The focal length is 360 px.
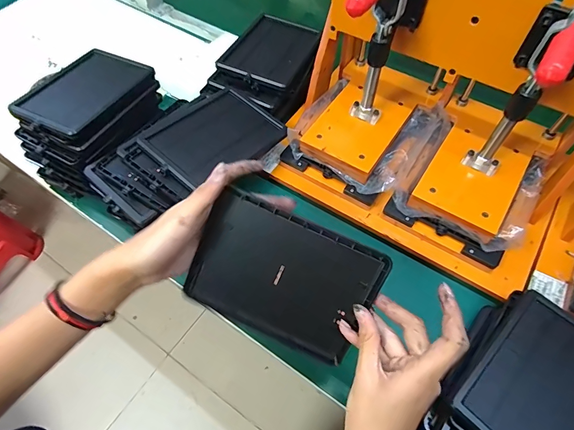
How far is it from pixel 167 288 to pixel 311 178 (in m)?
0.899

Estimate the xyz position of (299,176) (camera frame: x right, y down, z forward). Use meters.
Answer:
(0.018, -0.052, 0.493)

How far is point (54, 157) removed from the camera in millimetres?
474

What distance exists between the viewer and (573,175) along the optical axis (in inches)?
16.03

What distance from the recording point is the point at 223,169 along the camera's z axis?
0.298 meters

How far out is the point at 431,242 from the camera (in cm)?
44.0

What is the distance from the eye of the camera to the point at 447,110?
0.508 metres

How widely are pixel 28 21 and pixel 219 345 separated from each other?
990mm

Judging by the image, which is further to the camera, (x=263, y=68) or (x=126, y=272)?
(x=263, y=68)

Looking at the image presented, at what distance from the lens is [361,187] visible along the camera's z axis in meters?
0.464

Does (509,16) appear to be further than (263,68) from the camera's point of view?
No

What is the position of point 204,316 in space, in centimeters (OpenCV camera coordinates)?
(-27.6, 34.0, 118.2)

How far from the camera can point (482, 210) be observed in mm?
417

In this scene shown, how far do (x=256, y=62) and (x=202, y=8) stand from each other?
3.395 ft

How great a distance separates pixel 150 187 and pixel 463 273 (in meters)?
0.383

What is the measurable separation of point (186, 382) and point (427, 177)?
980 mm

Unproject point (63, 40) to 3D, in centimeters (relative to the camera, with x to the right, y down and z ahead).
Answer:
(-57.4, -44.6, 93.5)

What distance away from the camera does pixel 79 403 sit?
1014 millimetres

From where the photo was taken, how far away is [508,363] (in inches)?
13.25

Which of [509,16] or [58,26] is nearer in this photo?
[509,16]

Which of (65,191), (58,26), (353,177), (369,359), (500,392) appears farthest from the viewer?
(58,26)

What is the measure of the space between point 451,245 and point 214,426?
36.25 inches

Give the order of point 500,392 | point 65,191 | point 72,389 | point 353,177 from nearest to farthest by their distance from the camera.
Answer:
point 500,392, point 353,177, point 65,191, point 72,389
